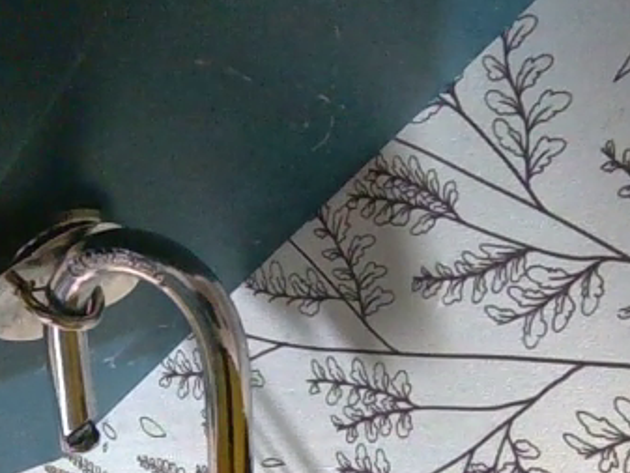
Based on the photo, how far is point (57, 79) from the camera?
62 mm

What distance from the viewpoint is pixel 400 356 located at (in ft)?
0.354

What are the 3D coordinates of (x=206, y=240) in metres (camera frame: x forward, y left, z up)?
(0.105, 0.015, -0.001)

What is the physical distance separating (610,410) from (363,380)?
0.037m

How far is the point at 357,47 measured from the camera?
3.39 inches

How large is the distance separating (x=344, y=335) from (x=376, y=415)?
13 millimetres

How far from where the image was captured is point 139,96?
73mm

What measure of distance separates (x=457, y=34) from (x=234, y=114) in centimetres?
3.0

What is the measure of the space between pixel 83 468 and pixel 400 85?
10.8 cm

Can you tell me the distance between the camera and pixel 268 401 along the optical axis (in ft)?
0.401

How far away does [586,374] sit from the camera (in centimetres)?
9.2

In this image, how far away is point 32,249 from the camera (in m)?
0.079

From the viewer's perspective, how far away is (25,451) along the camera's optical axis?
143mm

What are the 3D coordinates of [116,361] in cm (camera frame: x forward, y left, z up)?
(12.5, 3.4, -2.2)

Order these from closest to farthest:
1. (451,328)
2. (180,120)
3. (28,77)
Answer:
1. (28,77)
2. (180,120)
3. (451,328)

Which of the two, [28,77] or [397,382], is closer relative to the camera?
[28,77]

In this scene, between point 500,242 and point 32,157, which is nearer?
point 32,157

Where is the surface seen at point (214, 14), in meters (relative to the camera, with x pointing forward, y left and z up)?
(0.070, 0.009, 0.020)

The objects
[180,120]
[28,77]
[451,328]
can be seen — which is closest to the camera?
[28,77]

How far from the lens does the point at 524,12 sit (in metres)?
0.096

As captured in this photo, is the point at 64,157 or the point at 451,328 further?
the point at 451,328

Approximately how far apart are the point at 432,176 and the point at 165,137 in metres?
0.040

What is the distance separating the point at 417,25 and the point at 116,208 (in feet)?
0.135
